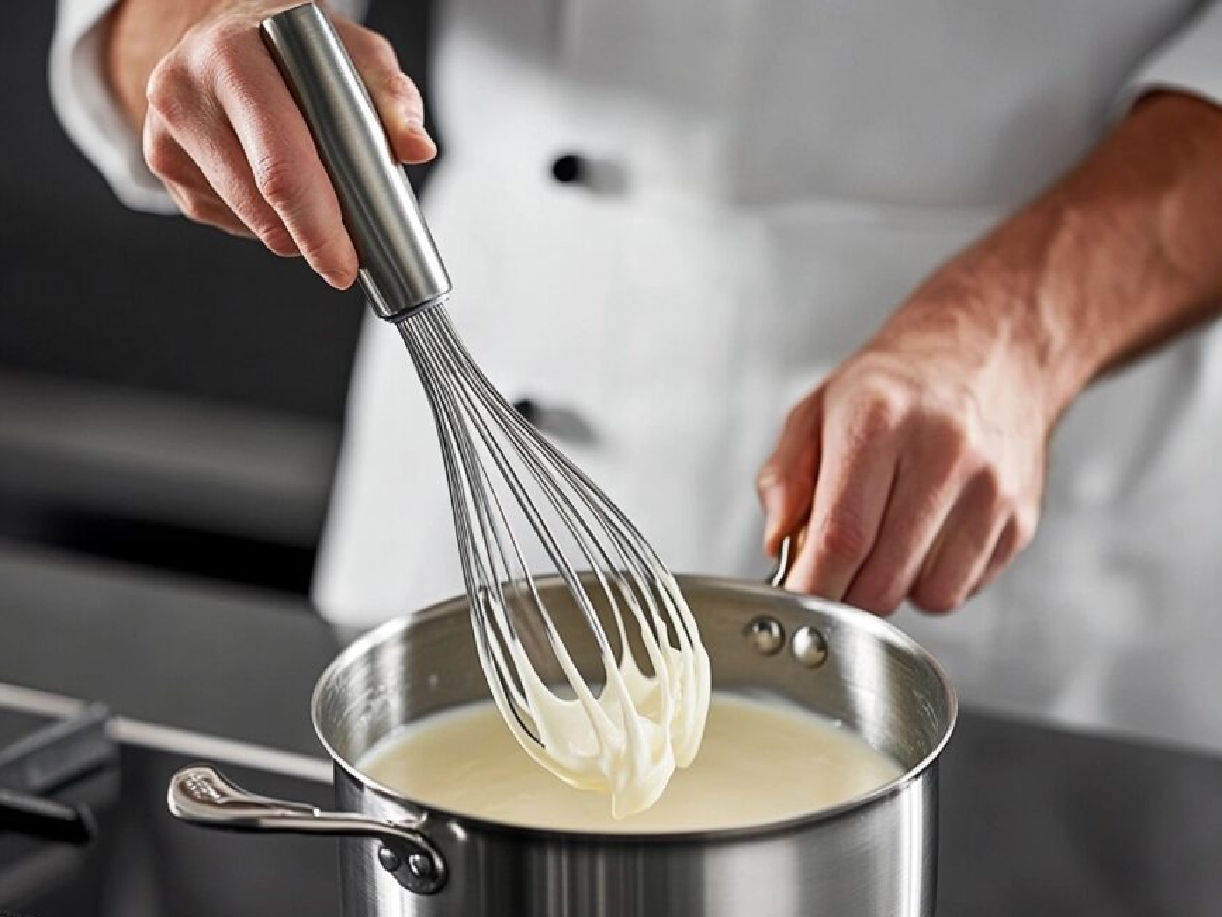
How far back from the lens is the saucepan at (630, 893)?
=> 91.9 cm
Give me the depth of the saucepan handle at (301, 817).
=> 92.5 cm
